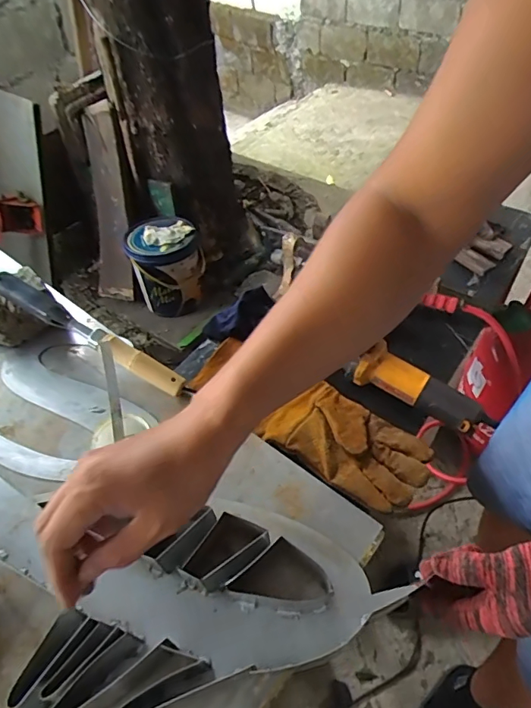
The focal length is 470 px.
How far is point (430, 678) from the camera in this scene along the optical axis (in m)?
1.036

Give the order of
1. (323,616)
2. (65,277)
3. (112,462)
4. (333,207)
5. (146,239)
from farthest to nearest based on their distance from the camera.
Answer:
1. (333,207)
2. (65,277)
3. (146,239)
4. (323,616)
5. (112,462)

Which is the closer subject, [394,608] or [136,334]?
[394,608]

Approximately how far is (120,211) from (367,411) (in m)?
1.166

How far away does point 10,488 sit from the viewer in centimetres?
54.6

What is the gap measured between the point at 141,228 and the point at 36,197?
0.478 metres

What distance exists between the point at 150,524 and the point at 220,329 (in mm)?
604

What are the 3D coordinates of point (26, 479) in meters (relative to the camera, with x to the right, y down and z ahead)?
(-0.279, 0.146, 0.552)

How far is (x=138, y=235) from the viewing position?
56.94 inches

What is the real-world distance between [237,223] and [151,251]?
0.557 metres

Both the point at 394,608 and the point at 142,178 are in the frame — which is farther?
the point at 142,178

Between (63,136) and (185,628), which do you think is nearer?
(185,628)

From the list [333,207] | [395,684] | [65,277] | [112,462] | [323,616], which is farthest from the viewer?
[333,207]

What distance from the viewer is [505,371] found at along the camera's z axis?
1.088 m

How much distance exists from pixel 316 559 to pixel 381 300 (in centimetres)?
27.8

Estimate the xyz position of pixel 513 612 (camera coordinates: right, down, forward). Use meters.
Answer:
(0.201, 0.211, 0.385)

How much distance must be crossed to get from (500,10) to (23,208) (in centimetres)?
164.5

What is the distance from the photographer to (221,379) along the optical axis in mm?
345

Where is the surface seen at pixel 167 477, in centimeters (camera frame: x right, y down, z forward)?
(-6.3, 7.9, 30.4)

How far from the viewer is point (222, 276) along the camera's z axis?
1.661 metres

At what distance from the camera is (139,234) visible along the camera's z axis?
1.447 metres

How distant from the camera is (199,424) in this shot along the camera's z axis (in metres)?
0.324

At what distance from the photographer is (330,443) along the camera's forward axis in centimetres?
72.3
